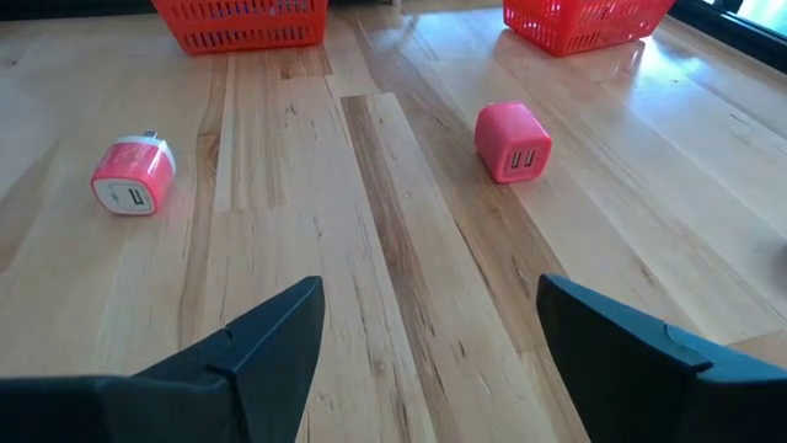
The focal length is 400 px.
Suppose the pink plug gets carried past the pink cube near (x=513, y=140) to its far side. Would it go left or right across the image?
right
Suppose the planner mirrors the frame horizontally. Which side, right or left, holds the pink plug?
right
